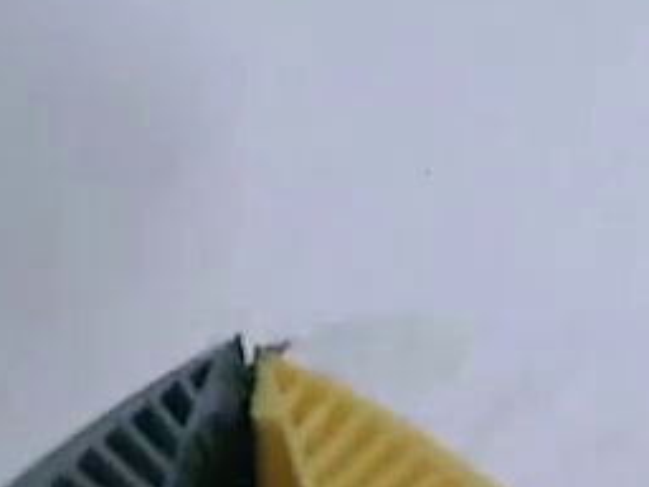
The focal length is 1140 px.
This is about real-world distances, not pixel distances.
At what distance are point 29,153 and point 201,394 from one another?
0.104 meters

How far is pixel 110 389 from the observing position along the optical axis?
200 millimetres

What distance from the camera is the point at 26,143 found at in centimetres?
21.2

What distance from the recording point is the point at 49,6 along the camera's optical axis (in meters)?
0.224

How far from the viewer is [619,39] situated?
0.256 meters

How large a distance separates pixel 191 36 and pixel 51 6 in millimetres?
28

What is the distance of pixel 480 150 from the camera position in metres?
0.236

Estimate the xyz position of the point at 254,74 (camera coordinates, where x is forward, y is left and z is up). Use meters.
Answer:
(0.229, 0.014, 0.034)

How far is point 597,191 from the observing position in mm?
240

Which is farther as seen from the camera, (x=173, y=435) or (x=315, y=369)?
(x=315, y=369)

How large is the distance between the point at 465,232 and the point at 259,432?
0.113 m

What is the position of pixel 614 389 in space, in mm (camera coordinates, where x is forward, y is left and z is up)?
(224, -56, -28)

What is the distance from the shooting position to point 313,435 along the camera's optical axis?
0.118 meters

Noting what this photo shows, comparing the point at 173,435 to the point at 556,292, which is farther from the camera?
the point at 556,292

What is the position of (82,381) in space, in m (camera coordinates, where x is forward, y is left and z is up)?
(0.199, 0.042, -0.024)

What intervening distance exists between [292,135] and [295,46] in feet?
0.068

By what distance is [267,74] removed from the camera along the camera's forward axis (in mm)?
230

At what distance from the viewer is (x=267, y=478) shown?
0.404 feet

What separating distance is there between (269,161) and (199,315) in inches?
1.37

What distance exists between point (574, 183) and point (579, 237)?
12 millimetres
